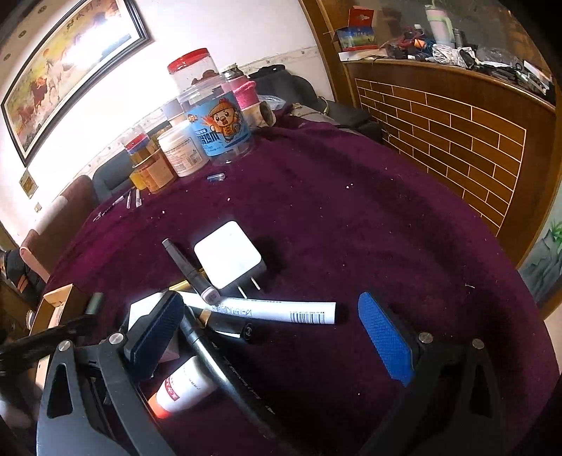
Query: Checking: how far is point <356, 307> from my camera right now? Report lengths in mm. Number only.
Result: 130
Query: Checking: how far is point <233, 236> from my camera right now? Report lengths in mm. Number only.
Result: 178
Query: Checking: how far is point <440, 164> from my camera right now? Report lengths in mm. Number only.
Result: 597
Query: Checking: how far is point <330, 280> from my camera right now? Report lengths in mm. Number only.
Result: 153
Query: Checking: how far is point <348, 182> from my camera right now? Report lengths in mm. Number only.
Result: 223
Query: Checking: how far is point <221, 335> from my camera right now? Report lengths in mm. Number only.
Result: 135
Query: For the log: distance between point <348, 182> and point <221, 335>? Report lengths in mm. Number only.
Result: 195
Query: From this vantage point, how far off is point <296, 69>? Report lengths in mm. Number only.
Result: 1295
